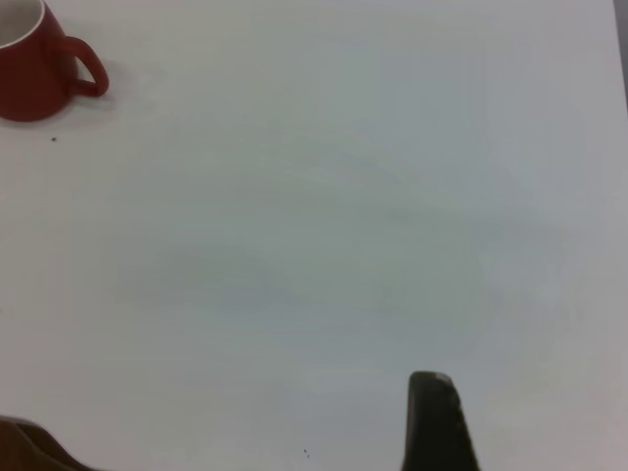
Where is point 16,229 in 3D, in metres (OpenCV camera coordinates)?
(-0.244, -0.005, 0.529)

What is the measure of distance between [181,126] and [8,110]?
0.147 meters

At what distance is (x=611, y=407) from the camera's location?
18.56 inches

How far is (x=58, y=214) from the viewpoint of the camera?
53.7cm

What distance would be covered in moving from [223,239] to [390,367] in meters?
0.171

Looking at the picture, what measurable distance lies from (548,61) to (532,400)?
0.335m

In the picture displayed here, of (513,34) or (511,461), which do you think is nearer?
(511,461)

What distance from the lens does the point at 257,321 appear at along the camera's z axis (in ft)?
1.629

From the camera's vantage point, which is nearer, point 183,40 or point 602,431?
point 602,431

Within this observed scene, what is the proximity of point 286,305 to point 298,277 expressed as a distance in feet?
0.085

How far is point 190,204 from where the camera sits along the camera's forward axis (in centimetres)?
54.4

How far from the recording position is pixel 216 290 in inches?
19.98

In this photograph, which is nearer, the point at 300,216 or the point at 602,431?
the point at 602,431

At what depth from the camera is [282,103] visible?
596mm

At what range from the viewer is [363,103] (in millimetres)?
598

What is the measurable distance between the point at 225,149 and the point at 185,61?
11.1cm

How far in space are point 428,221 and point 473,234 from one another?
0.039 m

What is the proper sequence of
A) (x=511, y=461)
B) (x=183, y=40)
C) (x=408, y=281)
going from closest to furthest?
(x=511, y=461), (x=408, y=281), (x=183, y=40)

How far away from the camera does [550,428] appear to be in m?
0.463

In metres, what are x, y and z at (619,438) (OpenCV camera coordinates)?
(0.218, 0.146, 0.461)

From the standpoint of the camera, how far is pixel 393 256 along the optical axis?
525mm

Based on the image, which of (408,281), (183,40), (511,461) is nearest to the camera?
(511,461)

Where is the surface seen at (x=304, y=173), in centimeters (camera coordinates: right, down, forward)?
(-0.8, -5.4, 56.1)
